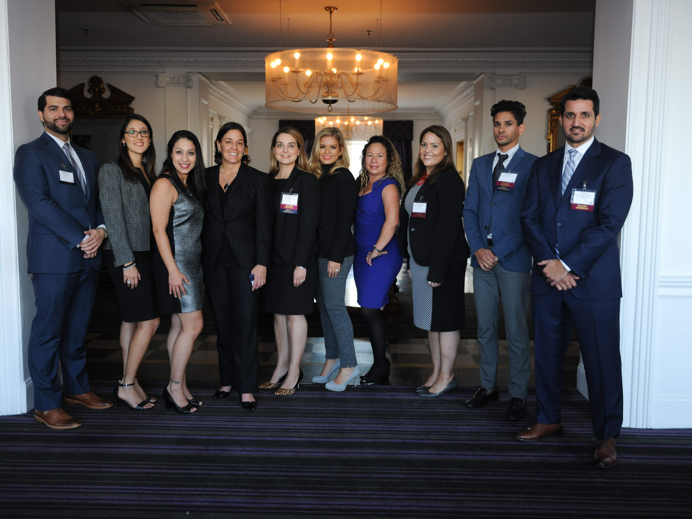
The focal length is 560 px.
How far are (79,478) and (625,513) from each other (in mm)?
2240

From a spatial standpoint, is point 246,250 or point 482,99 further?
point 482,99

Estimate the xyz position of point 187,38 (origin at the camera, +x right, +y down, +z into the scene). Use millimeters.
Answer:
(-2195, -3056, 7662)

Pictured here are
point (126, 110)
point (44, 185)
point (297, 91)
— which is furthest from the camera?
point (126, 110)

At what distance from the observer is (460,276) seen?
3.41m

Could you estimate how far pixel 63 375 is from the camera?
320cm

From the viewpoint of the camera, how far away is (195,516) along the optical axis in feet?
6.96

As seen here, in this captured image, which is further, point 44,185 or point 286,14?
point 286,14

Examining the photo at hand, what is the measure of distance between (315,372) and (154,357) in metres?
1.34

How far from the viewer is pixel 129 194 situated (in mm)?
2964

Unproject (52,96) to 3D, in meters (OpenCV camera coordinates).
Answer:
(-1.54, -0.86, 2.90)

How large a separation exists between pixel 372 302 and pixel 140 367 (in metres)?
1.83

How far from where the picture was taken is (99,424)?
2968 mm

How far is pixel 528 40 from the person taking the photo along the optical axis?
7870mm

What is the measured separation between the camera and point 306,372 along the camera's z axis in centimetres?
400

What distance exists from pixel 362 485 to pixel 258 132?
1378 centimetres

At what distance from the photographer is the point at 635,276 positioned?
2996 millimetres

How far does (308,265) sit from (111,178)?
117 centimetres

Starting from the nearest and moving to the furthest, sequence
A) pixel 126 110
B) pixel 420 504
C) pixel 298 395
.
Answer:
pixel 420 504 → pixel 298 395 → pixel 126 110

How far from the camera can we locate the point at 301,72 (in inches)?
244

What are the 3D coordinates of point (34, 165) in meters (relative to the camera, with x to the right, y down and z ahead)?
(-1.60, -0.48, 2.84)

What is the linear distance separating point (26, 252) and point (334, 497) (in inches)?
84.7
